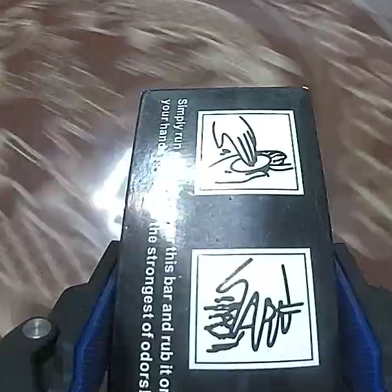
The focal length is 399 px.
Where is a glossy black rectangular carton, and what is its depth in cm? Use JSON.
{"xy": [226, 255], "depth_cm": 10.6}
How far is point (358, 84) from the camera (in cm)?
20.8
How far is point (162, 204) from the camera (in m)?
0.117
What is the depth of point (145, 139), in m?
0.132
